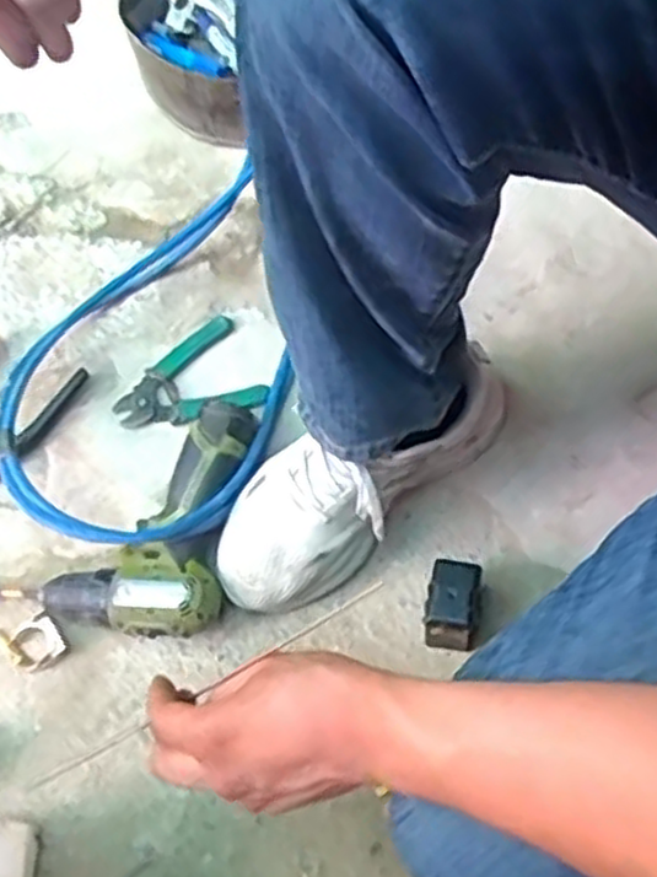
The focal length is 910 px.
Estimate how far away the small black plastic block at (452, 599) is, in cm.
71.4
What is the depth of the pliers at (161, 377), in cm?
80.8
